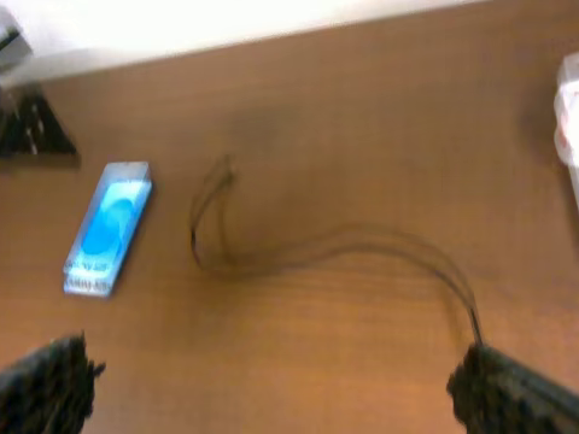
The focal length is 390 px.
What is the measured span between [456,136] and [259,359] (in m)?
0.301

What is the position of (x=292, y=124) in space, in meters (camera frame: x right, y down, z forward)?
(0.003, -0.114, 0.485)

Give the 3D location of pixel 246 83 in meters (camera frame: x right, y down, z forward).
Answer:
(-0.060, -0.187, 0.546)

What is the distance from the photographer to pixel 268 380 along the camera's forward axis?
345 millimetres

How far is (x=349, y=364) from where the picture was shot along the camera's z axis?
33.4 cm

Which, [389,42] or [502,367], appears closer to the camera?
[502,367]

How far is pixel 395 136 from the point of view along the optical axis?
436 mm

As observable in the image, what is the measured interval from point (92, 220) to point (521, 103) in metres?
0.513

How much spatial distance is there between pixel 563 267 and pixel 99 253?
469 millimetres

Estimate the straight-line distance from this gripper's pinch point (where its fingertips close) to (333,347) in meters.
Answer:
0.265

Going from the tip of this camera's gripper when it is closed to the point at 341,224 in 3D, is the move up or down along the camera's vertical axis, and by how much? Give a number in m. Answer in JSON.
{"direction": "up", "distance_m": 0.027}

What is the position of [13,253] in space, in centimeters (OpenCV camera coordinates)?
(-36.6, 4.9, 50.5)

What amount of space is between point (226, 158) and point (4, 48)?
242mm

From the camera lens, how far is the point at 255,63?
1.847 ft

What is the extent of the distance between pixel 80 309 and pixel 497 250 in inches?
17.11

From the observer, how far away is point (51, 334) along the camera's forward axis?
0.428 metres

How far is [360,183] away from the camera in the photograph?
418 mm

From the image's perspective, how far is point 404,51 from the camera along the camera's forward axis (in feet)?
1.627

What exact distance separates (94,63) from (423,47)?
55.4cm

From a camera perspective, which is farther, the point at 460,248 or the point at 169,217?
the point at 169,217

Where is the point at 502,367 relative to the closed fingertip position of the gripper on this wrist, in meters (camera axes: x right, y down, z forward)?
(0.046, -0.004, -0.015)

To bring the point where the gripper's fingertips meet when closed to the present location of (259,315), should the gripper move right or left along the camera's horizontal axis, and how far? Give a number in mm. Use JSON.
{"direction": "left", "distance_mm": 26}

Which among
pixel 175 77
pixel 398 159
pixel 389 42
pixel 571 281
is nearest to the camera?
pixel 571 281

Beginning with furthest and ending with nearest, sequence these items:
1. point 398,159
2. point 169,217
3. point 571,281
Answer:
point 169,217 > point 398,159 > point 571,281

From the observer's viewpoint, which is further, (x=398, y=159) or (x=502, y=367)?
(x=398, y=159)

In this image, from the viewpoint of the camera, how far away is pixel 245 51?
581 millimetres

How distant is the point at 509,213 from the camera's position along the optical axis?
0.361m
